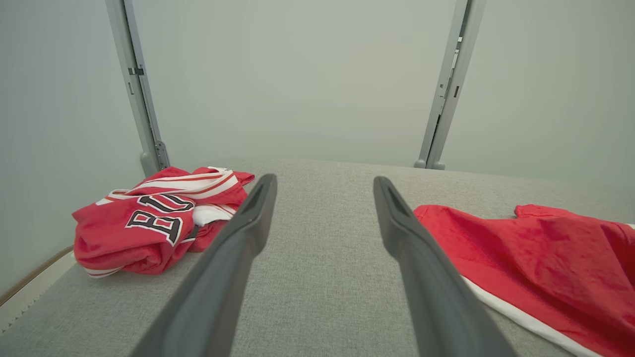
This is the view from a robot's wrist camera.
Work out which of the surface at (309,95) and the garment located at (536,258) is closer to the camera. Answer in a sentence. -> The garment located at (536,258) is nearer the lens.
camera to the surface at (272,330) longer than camera to the surface at (191,155)? -> No
Distance from the surface at (134,43) to the garment located at (536,258)? Answer in a sentence. -> I get 1060 millimetres.
the depth at the surface at (294,96)? Answer in a sentence. -> It's 802 millimetres away.
Can you tell how far the surface at (134,43) is from the camera? Tell me briefly. -> 737 millimetres or so.
Tell me how far into the scene the surface at (91,160) sits, measured from the camera. Tell me briefly. -> Maybe 595 millimetres.
Measure how far the surface at (191,155) and the surface at (294,96) are from each other. Tell me briefly. -> Approximately 456 millimetres.
What distance is the surface at (98,313) from the camera at? Tell me briefly. -> Depth: 215 millimetres.
